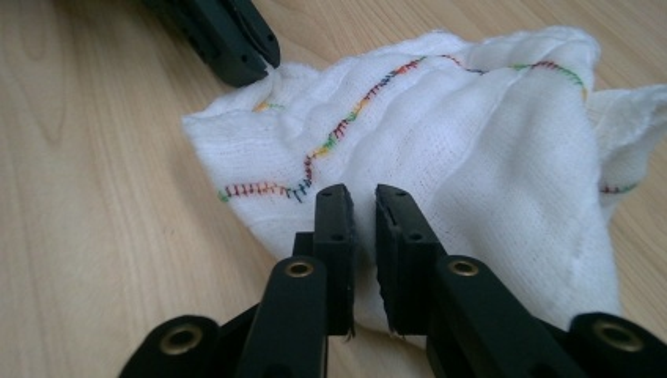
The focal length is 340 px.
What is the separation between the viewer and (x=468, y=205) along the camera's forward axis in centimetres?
9.4

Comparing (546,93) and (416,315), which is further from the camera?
(546,93)

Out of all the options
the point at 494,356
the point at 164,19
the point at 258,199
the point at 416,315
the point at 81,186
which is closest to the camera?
the point at 494,356

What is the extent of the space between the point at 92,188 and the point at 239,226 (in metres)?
0.058

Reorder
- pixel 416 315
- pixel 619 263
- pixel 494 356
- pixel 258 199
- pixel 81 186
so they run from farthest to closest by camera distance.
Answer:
pixel 619 263
pixel 81 186
pixel 258 199
pixel 416 315
pixel 494 356

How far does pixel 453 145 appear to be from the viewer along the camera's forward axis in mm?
103

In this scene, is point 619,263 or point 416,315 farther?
point 619,263

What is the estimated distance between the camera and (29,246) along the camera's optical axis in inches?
4.58

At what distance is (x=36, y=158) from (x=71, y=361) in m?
0.079

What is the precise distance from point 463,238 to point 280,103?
96mm

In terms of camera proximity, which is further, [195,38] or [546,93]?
[195,38]

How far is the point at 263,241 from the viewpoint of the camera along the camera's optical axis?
0.318 feet

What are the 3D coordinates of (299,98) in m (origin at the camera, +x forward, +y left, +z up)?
(0.148, 0.014, 0.039)

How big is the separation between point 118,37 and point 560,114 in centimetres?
19.1

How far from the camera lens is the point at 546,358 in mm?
47

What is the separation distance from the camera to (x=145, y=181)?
134mm

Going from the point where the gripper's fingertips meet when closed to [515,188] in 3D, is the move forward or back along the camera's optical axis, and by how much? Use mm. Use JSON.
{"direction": "back", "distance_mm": 23}

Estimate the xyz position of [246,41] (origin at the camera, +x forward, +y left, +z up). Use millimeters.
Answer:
(142, 36, 61)

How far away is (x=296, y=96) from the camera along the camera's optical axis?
151 mm

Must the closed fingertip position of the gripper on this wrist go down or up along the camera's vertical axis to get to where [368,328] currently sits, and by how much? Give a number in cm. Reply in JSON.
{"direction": "down", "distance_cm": 4.1}

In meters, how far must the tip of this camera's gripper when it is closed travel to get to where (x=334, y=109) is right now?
0.045

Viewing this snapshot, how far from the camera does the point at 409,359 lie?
0.118m

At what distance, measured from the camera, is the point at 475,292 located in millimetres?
60

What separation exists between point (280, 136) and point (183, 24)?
67 mm

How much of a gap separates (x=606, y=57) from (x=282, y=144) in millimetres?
237

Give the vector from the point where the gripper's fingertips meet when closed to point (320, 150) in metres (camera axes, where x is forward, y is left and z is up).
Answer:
(0.002, 0.013, 0.019)

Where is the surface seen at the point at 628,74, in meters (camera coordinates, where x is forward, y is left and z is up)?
(0.217, -0.189, 0.073)
